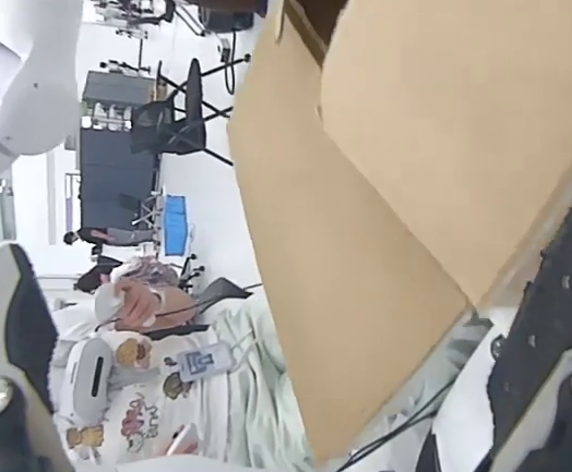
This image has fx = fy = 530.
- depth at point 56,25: 51 cm.
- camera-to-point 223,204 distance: 363 cm.
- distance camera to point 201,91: 334 cm.
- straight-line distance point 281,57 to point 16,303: 30 cm.
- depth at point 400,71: 18 cm.
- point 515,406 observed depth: 9 cm.
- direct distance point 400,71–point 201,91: 333 cm.
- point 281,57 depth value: 36 cm.
